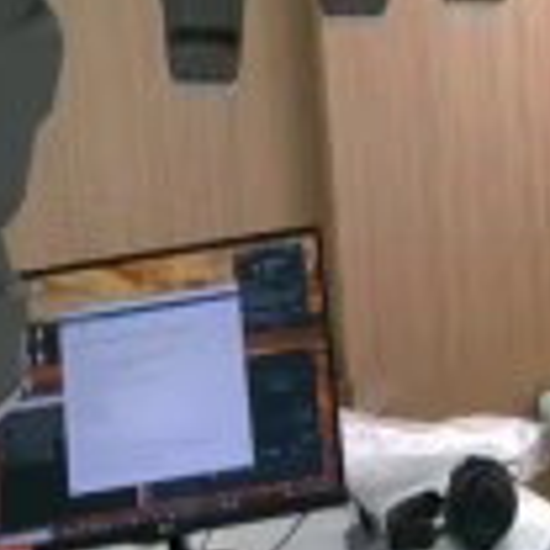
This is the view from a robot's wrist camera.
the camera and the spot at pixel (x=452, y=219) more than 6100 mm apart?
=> No
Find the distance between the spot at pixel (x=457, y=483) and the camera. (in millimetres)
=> 1092 mm
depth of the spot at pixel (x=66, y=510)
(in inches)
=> 42.4 in
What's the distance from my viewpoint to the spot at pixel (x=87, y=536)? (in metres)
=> 1.073 m
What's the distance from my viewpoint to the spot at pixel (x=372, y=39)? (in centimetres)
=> 265.9 cm
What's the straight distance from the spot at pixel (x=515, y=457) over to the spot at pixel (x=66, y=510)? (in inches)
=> 28.5 in
